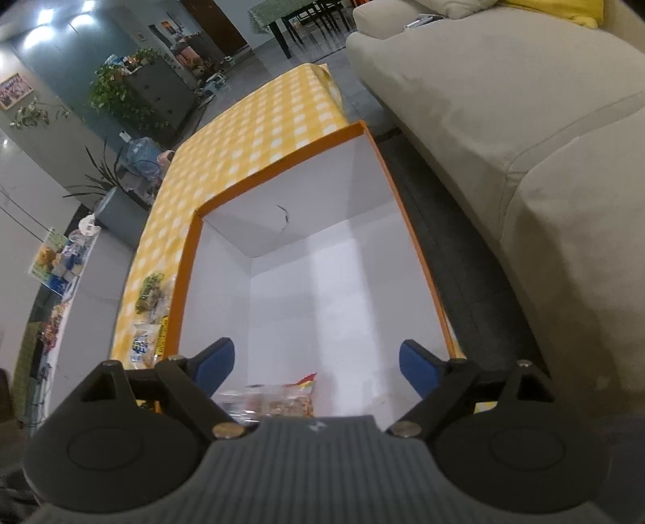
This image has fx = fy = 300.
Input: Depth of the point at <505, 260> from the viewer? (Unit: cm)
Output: 41.3 cm
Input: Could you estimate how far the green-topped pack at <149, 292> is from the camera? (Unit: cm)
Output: 43.7 cm
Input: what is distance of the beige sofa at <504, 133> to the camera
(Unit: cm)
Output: 33.3 cm
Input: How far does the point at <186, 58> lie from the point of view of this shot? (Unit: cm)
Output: 370.9 cm
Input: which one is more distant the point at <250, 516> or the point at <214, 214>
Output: the point at <214, 214>
